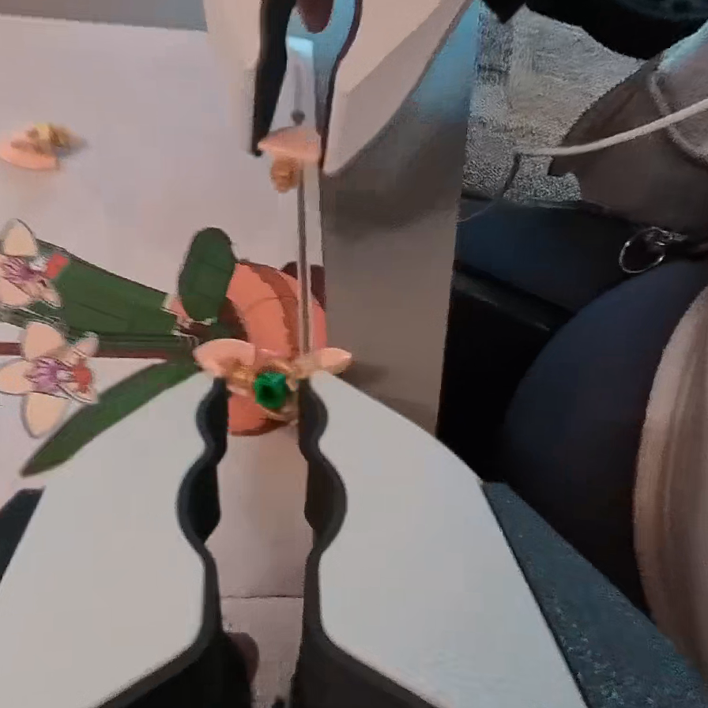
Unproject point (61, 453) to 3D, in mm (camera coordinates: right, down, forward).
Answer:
(-80, 27, 160)

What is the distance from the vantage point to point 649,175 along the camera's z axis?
1.199 ft

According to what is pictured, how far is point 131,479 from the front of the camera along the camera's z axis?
3.57 inches

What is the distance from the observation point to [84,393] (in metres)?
0.169

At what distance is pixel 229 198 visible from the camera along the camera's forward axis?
0.686 feet

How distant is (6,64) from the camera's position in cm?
21.1

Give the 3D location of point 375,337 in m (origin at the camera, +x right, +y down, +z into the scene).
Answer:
(0.004, -0.004, 0.200)

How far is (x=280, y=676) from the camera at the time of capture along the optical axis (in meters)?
0.150

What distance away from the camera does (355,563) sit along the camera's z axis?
0.080 metres

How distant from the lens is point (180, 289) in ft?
0.625

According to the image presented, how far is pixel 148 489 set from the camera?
8.9 centimetres

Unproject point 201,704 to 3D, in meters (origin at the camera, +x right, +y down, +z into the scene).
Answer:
(-0.018, 0.041, 0.068)
